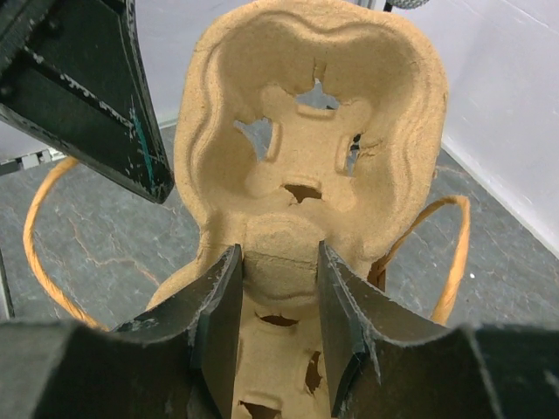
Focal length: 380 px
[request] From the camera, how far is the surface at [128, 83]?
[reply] Estimated at 161 millimetres.
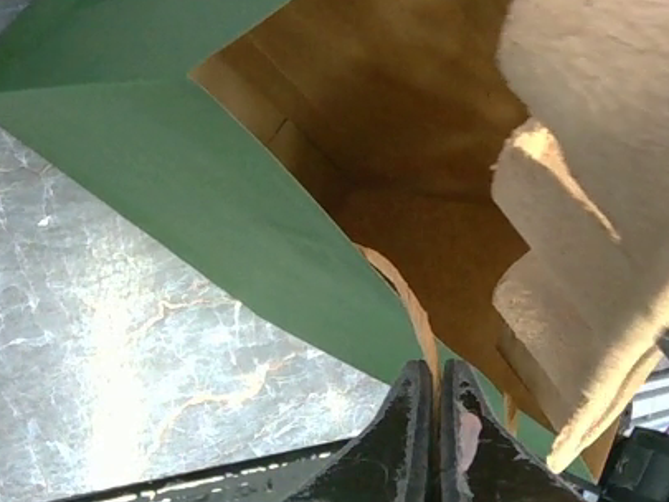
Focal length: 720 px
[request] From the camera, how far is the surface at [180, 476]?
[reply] Estimated at 472 millimetres.
